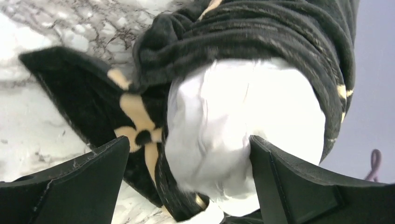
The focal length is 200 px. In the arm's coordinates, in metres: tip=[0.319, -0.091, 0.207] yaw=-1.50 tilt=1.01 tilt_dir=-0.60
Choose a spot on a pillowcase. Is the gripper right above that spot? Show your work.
Pillowcase: pixel (93, 93)
Spot straight below the gripper: (178, 136)
Error right in the image ≈ -0.010 m
Error up in the image ≈ 0.030 m
Image right, in the arm's axes = (cos(yaw), sin(yaw)) = (cos(-1.50), sin(-1.50)) = (0.071, -0.997)
Image up, in the arm's axes = (-sin(yaw), cos(yaw)) = (0.997, 0.071)
Move = error right * image right + error up * image up = -0.010 * (0.071, -0.997) + 0.030 * (0.997, 0.071) = (0.029, 0.012) m
Goal = tip + move = (0.319, -0.091) + (0.029, 0.012) = (0.348, -0.079) m
Distance to move = sqrt(0.029^2 + 0.012^2) = 0.031 m
Lined up (within 0.02 m)? 0.031 >= 0.02, so no
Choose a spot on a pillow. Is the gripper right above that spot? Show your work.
Pillow: pixel (242, 112)
Spot straight below the gripper: (178, 136)
Error right in the image ≈ 0.030 m
Error up in the image ≈ 0.020 m
Image right, in the arm's axes = (cos(yaw), sin(yaw)) = (cos(-1.50), sin(-1.50)) = (0.071, -0.997)
Image up, in the arm's axes = (-sin(yaw), cos(yaw)) = (0.997, 0.071)
Move = error right * image right + error up * image up = 0.030 * (0.071, -0.997) + 0.020 * (0.997, 0.071) = (0.022, -0.028) m
Goal = tip + move = (0.319, -0.091) + (0.022, -0.028) = (0.341, -0.119) m
Distance to move = sqrt(0.022^2 + (-0.028)^2) = 0.036 m
Lined up (within 0.02 m)? 0.036 >= 0.02, so no
